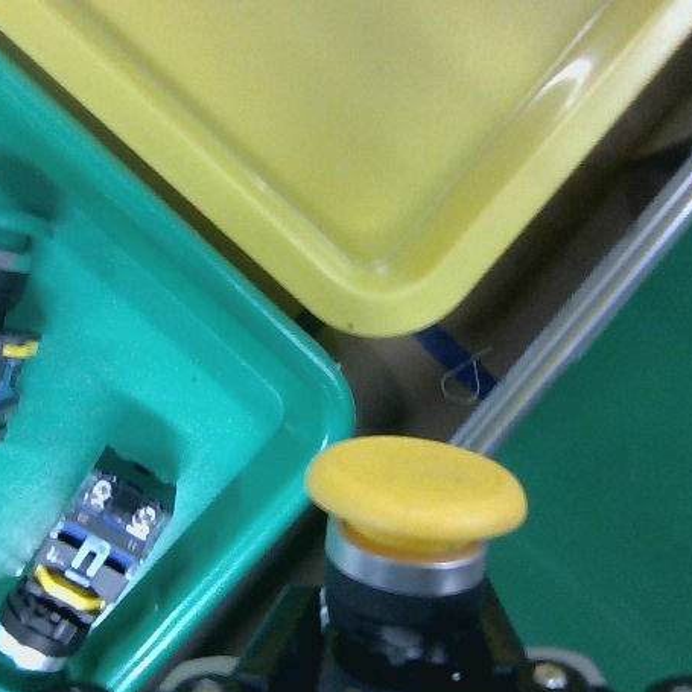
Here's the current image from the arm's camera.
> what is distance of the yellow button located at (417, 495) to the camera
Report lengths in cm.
12.8 centimeters
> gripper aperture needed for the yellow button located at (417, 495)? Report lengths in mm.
41 millimeters
